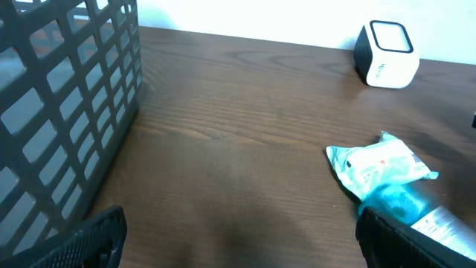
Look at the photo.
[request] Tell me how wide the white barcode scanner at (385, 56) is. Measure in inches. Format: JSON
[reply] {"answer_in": 4.5}
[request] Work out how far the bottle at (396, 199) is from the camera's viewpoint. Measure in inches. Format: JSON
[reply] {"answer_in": 9.2}
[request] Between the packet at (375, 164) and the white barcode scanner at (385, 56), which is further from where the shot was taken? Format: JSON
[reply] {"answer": "white barcode scanner"}
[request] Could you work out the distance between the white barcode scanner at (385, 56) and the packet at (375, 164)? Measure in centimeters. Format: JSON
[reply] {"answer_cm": 24.4}
